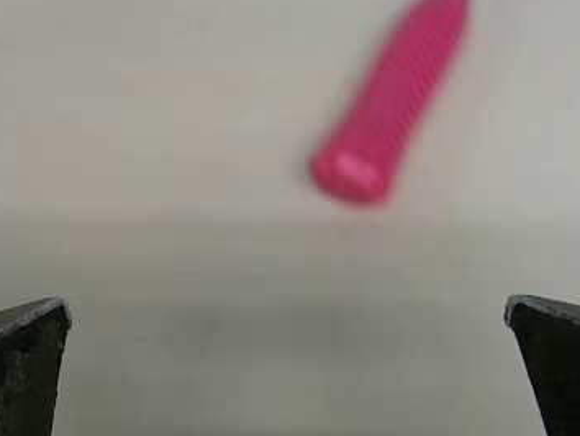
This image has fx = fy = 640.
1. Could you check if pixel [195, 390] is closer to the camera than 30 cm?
yes
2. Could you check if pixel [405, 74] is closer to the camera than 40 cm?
yes
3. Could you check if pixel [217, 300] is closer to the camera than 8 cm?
no
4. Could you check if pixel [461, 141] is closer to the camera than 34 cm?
yes
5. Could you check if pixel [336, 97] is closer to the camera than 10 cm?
no
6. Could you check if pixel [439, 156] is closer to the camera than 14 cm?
no
